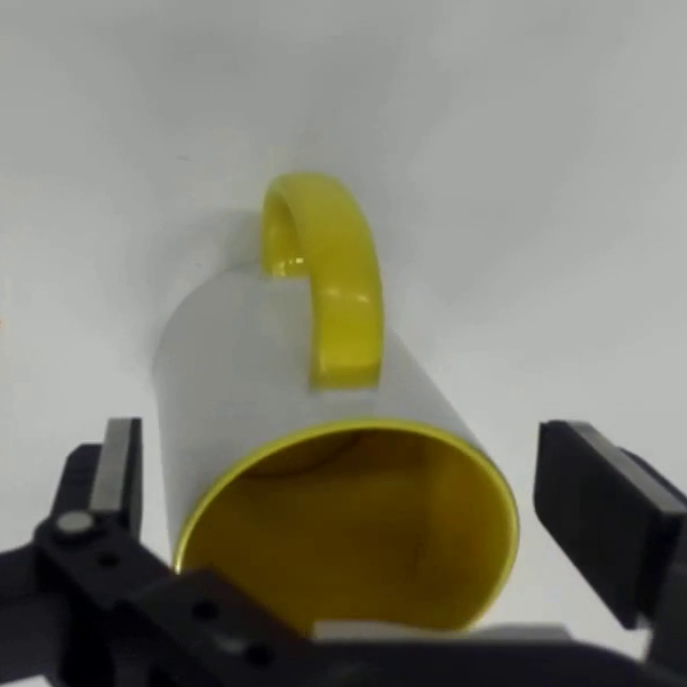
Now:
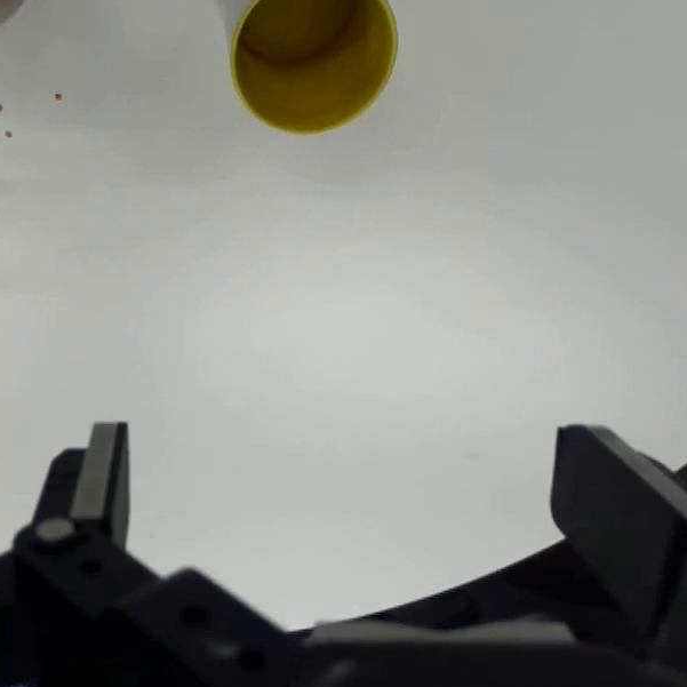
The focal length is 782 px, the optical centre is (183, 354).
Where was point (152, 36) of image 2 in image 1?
[34, 428]
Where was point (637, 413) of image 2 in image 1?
out of view
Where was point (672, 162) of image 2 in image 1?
out of view
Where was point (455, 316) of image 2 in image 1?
out of view
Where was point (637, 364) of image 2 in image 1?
out of view
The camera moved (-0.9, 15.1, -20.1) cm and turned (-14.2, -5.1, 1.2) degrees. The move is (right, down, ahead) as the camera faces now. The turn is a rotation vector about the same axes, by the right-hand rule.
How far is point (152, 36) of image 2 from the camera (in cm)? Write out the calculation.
Same point in image 1: (34, 428)
Lens distortion: small
Corrected for the turn = (34, 428) rotated by (14.2, 5.1, -1.2) degrees = (104, 236)
Disparity in y = 236 - 36 = 200 px
Pixels from centre = 236 - 354 = -118 px
Depth = (focal length · move down - pixels from centre · move ahead) / disparity = (782 · 15.1 - (-118) · (-20.1)) / 200 = (11808.2 - 2371.8) / 200 = 9436.4 / 200 = 47.2 cm
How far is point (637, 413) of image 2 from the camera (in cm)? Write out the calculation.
Same point in image 1: out of view, so can't triangulate
Depth by eye ≈ 70.5 cm
